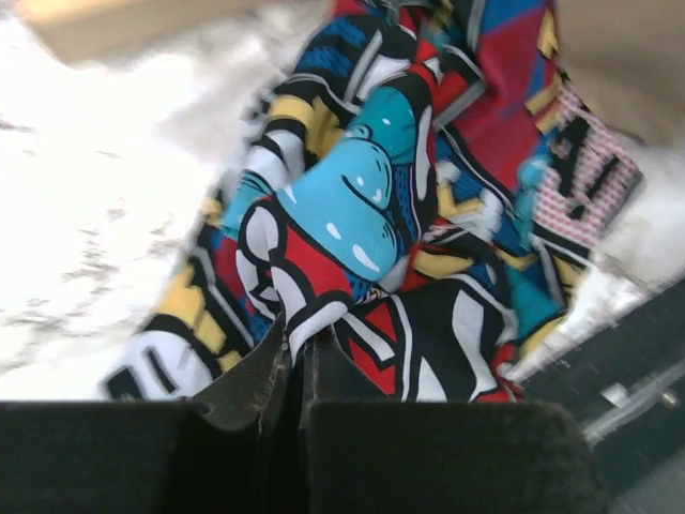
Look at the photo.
The real-world distance between the surface at x=322, y=280 and the surface at x=17, y=117 is approximately 22.3cm.
Judging by eye, the surface at x=322, y=280 is 13.4cm from the camera.
The surface at x=526, y=311 sits 24.7cm from the camera.
In this image, the depth of the surface at x=17, y=117 is roughly 24.7cm.
In this image, the depth of the surface at x=465, y=350 is roughly 19.3cm.
